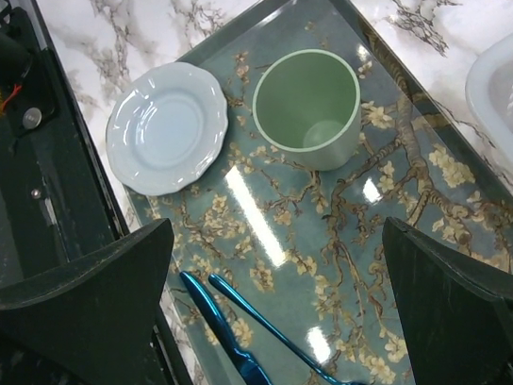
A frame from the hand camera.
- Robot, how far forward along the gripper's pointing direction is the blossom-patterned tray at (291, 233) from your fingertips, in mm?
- 106 mm
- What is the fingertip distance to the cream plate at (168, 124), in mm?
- 299 mm
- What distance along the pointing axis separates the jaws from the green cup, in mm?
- 176 mm
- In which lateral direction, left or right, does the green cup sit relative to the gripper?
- right
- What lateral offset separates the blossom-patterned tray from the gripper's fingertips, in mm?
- right: 8 mm
